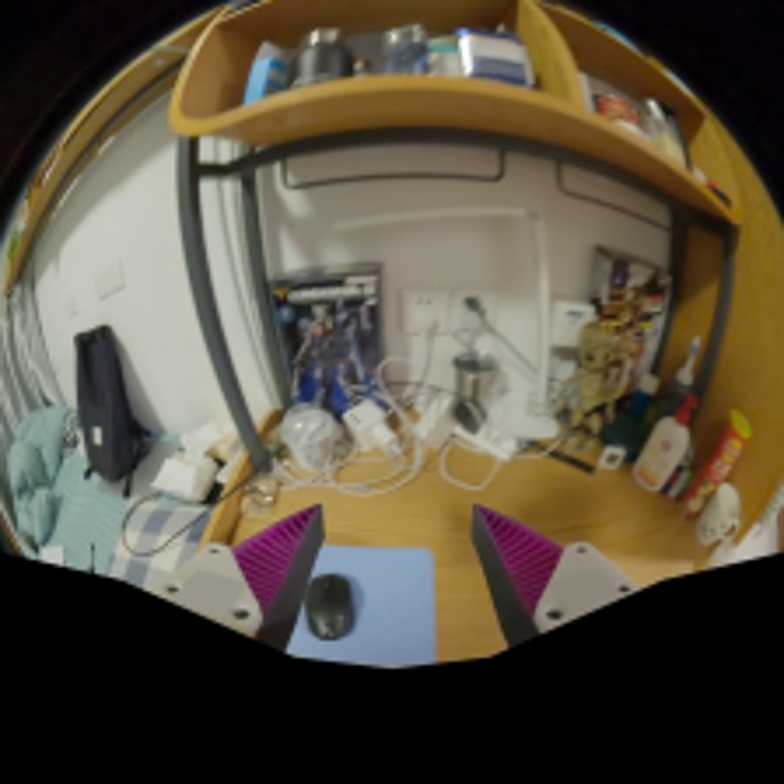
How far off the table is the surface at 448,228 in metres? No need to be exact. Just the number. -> 0.37
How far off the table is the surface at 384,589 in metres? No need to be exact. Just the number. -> 0.00
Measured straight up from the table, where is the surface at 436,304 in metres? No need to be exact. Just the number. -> 0.22
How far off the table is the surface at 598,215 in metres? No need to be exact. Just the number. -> 0.43
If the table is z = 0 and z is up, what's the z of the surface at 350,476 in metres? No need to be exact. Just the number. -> 0.00
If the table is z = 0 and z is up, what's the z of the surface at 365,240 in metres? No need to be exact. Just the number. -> 0.35
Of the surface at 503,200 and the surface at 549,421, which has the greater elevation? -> surface at 503,200
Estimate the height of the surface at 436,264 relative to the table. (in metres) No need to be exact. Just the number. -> 0.30
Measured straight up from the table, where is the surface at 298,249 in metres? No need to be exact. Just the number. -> 0.35
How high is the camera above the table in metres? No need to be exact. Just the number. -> 0.41
